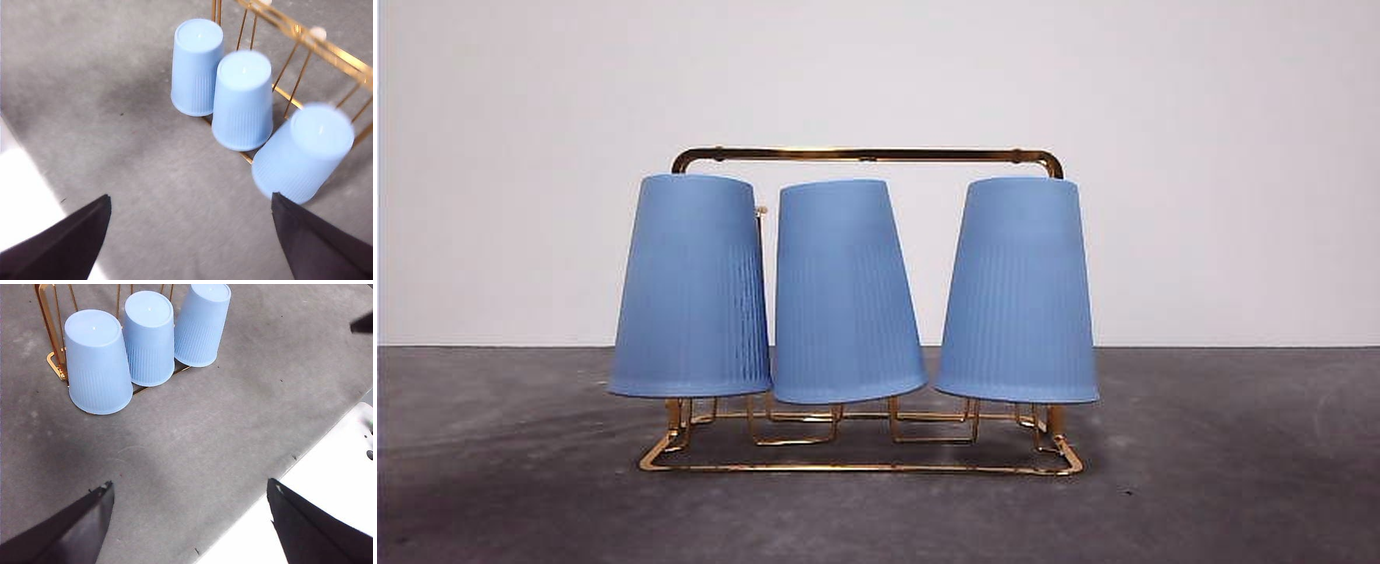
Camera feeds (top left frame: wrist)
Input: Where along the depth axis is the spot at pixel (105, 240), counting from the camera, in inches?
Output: 13.7 in
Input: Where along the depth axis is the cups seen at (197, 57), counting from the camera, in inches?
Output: 11.6 in
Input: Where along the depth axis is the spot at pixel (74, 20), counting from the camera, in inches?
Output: 21.7 in
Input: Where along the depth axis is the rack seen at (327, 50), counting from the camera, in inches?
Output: 10.5 in
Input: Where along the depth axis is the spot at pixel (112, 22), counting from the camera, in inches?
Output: 21.3 in
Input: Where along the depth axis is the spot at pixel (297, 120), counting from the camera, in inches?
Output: 9.5 in
